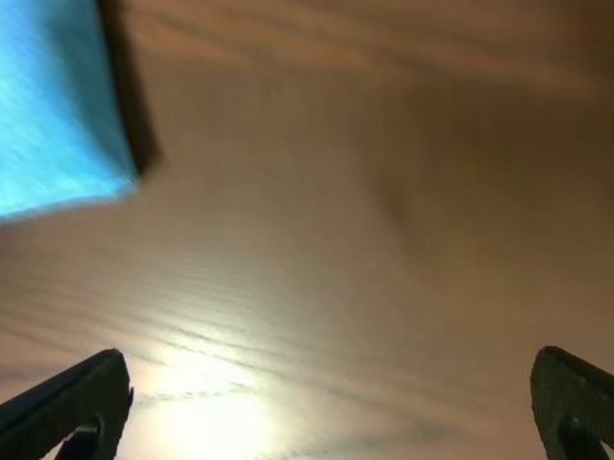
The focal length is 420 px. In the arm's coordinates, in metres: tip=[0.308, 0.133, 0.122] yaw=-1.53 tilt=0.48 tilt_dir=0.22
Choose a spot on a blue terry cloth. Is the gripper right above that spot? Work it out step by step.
Blue terry cloth: at (24, 153)
Spot straight below the gripper: (346, 302)
Error right in the picture ≈ -0.162 m
Error up in the picture ≈ 0.076 m
Picture right, in the arm's axes = (cos(yaw), sin(yaw)) = (cos(-1.53), sin(-1.53)) = (0.041, -0.999)
Picture up, in the arm's axes = (-sin(yaw), cos(yaw)) = (0.999, 0.041)
Move = error right × picture right + error up × picture up = -0.162 × (0.041, -0.999) + 0.076 × (0.999, 0.041) = (0.069, 0.165) m
Goal = tip + move = (0.308, 0.133) + (0.069, 0.165) = (0.377, 0.298) m
Length of the move = √(0.069² + 0.165²) = 0.179 m
Lined up (within 0.02 m)? 0.179 ≥ 0.02, so no
